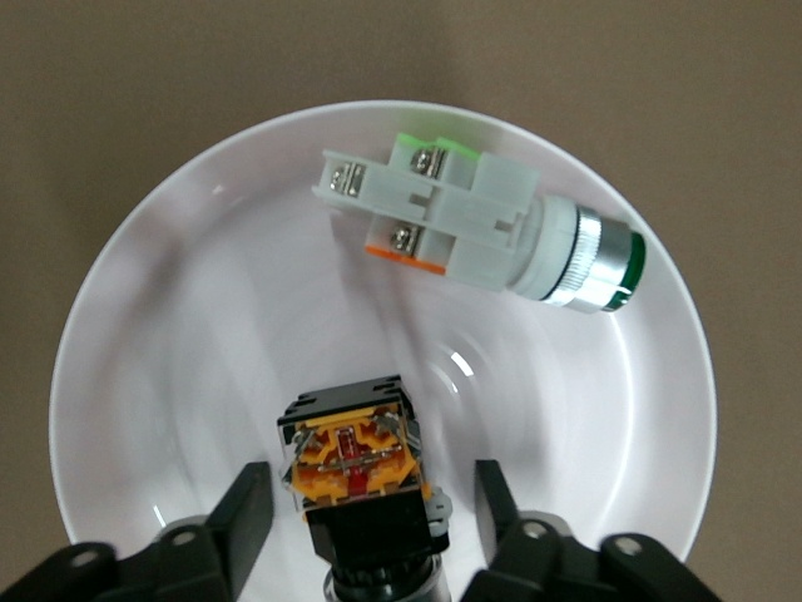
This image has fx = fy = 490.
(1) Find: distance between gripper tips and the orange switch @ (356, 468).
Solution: I'd put it at 4.2 cm.
